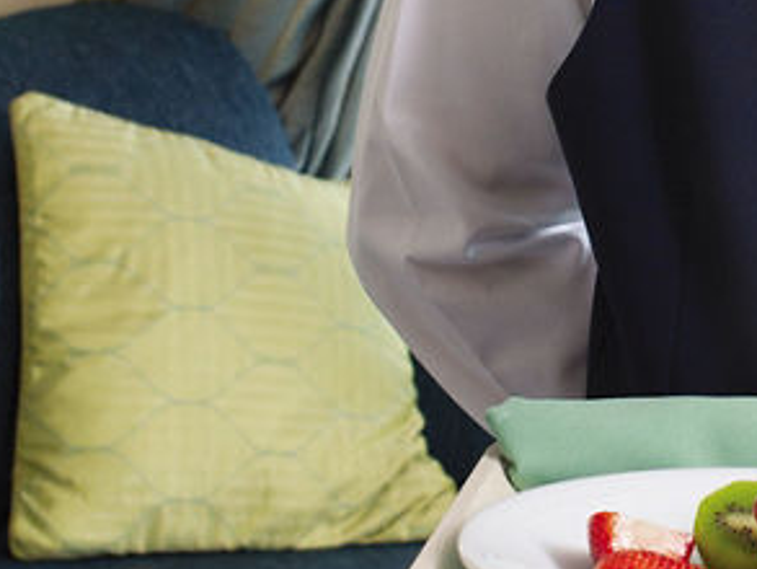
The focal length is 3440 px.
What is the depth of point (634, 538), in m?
1.402
